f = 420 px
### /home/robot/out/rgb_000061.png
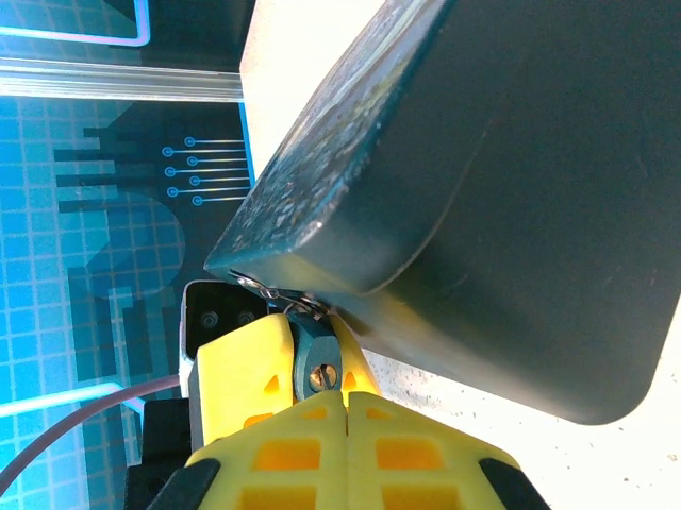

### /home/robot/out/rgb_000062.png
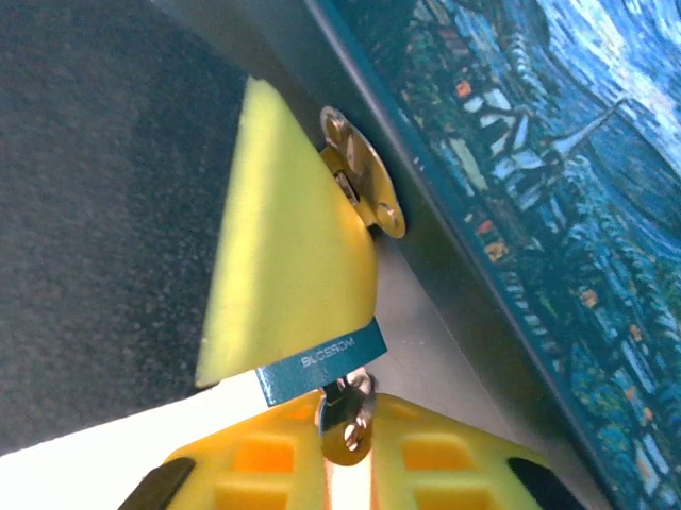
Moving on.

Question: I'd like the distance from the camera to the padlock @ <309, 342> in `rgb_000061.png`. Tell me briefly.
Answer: Its depth is about 11.5 cm.

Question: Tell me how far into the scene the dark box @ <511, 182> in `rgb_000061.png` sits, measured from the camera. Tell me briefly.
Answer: Looks like 6.2 cm.

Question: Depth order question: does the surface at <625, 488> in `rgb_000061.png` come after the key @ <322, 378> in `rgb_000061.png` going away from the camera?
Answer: Yep

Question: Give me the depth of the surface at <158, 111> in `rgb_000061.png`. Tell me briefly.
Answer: 73.0 cm from the camera.

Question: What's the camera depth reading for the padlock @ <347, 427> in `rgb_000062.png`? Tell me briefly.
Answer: The depth is 7.7 cm.

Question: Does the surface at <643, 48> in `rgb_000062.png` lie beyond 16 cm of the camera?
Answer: Nope

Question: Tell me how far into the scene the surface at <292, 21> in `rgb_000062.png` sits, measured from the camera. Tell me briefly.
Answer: It's about 7.3 cm away.

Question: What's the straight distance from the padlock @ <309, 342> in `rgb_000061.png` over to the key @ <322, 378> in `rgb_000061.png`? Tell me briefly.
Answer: It's about 1.1 cm.

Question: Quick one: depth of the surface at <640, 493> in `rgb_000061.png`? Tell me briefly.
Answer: Somewhere near 15.4 cm.

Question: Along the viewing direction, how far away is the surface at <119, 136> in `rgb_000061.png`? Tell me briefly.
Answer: 70.0 cm or so.

